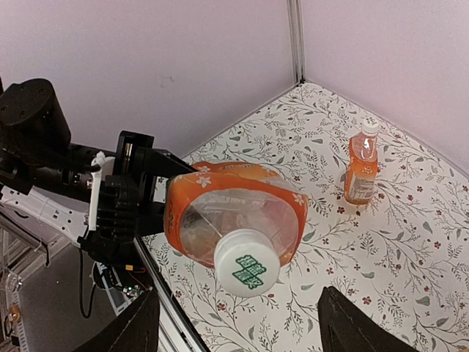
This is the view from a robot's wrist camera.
How far is the white cap at pixel (246,260) from the fingertips, broken down into sideways, up-down and forward-back? Report lengths in inches.
0.1 right, then 0.4 up, then 0.6 forward
left or right to line up w/ the bottle at pixel (362,170)?
right
Depth reading at the bottle at pixel (362,170)? Report lengths in inches. Number only.
15.5
